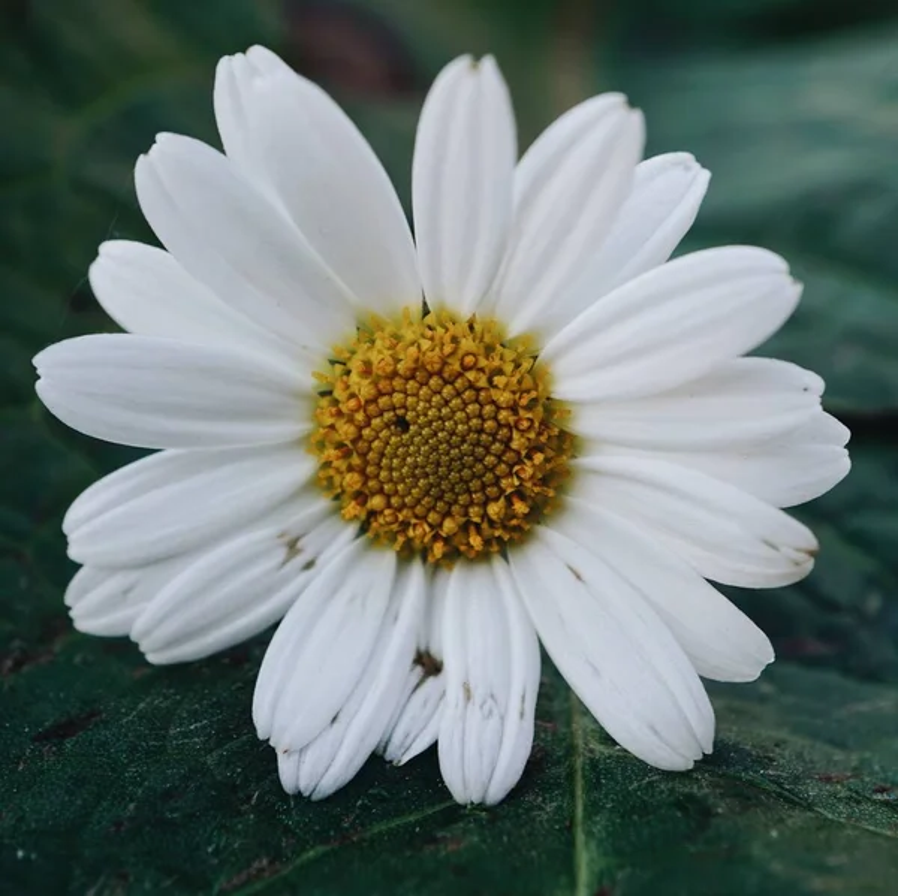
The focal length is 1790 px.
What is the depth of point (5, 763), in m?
0.096
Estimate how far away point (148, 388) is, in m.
0.094
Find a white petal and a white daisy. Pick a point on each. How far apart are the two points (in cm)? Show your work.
White petal: pixel (169, 394), depth ~ 9.4 cm
White daisy: pixel (437, 431), depth ~ 9.8 cm
Difference across the image ~ 1.4 cm
Depth difference = 9.8 - 9.4 = 0.4 cm
Total distance = sqrt(difference across the image**2 + depth difference**2) = sqrt(1.4**2 + 0.4**2) = 1.5 cm
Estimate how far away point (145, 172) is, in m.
0.093
